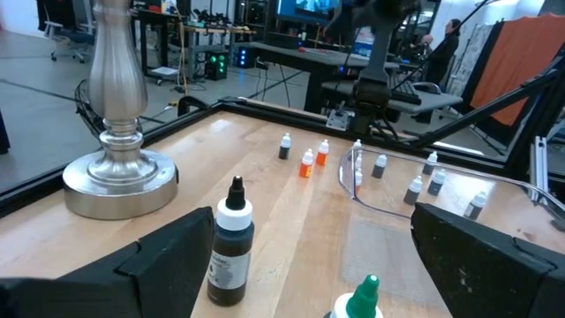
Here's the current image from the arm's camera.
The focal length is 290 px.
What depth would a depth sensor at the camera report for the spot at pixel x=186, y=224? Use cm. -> 8.6 centimeters.
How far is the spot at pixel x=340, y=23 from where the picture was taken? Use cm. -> 49.2 centimeters.
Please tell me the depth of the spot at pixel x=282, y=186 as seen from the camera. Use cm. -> 45.2 centimeters.
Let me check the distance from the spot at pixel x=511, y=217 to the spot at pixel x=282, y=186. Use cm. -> 39.1 centimeters.
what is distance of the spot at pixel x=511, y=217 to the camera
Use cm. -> 47.8 centimeters.
